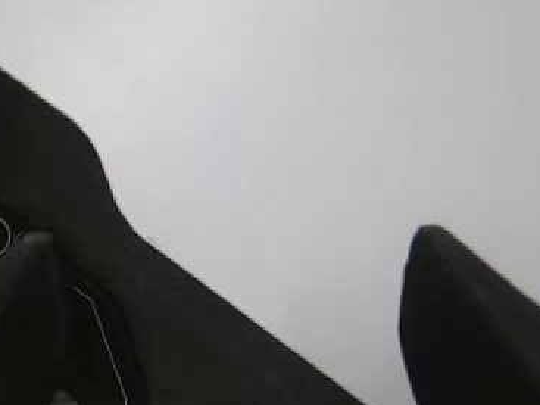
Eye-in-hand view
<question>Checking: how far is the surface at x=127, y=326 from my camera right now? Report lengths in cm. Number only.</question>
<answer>95.1</answer>
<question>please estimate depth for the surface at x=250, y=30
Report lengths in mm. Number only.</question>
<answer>335</answer>
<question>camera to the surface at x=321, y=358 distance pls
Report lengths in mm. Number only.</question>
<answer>322</answer>
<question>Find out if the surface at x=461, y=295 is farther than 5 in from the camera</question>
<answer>No.</answer>
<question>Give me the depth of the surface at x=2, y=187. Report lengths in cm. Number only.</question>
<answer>95.5</answer>
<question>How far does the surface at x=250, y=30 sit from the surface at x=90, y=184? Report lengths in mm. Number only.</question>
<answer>674</answer>
